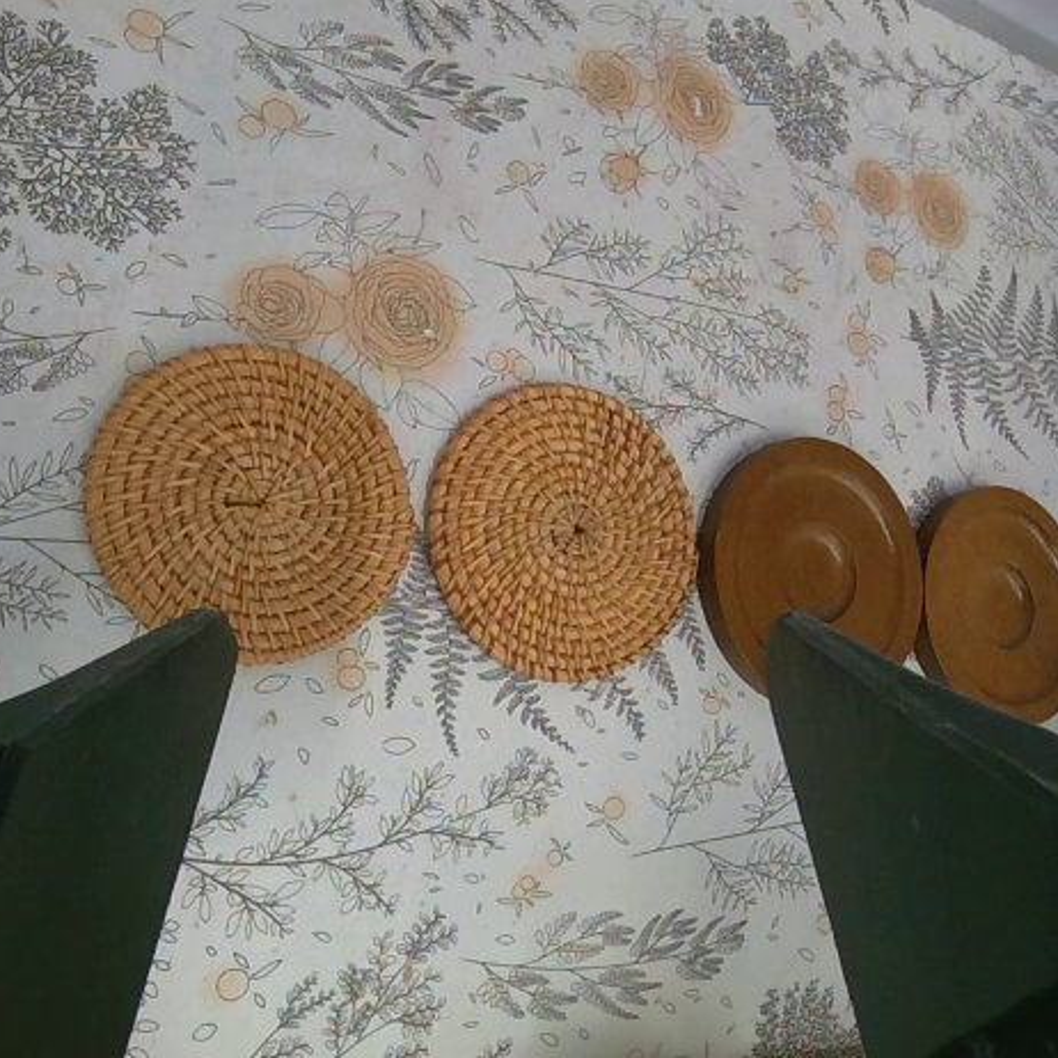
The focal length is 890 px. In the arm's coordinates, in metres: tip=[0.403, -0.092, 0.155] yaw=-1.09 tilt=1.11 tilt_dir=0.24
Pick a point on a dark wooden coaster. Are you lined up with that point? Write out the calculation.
Dark wooden coaster: pixel (804, 525)
Going straight down, the gripper lands at: (308, 656)
Gap right in the image ≈ 0.197 m
Gap up in the image ≈ 0.055 m
Image right, in the arm's axes = (cos(yaw), sin(yaw)) = (cos(-1.09), sin(-1.09)) = (0.462, -0.887)
Image up, in the arm's axes = (-sin(yaw), cos(yaw)) = (0.887, 0.462)
Move = gap right × image right + gap up × image up = 0.197 × (0.462, -0.887) + 0.055 × (0.887, 0.462) = (0.140, -0.149) m
Goal = tip + move = (0.403, -0.092) + (0.140, -0.149) = (0.543, -0.241) m
Distance to move = √(0.140² + (-0.149)²) = 0.204 m
Lined up (within 0.02 m)? 0.204 ≥ 0.02, so no
